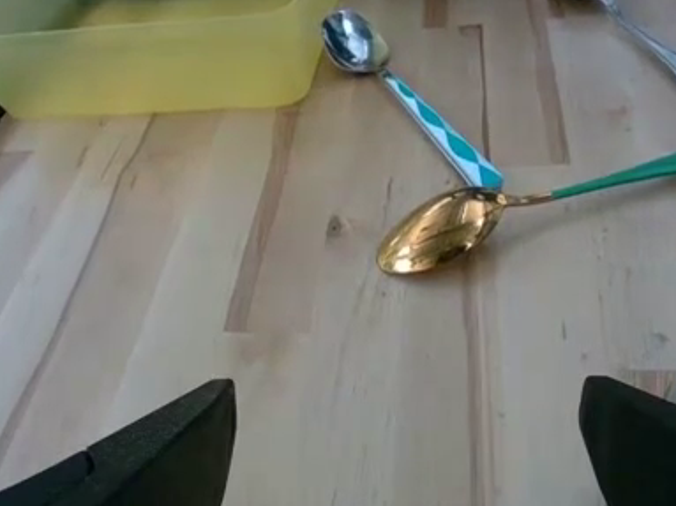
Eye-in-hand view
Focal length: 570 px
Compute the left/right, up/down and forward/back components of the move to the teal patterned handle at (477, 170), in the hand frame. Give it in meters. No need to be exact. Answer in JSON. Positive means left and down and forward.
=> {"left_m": -0.05, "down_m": -0.02, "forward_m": 0.21}
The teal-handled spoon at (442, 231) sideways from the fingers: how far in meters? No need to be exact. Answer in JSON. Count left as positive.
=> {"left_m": -0.03}
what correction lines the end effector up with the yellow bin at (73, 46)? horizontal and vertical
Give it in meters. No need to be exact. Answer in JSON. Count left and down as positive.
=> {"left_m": 0.19, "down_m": -0.08}
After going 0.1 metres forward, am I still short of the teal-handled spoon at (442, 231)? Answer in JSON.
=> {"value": true}
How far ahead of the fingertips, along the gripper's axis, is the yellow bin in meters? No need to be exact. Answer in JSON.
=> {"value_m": 0.30}
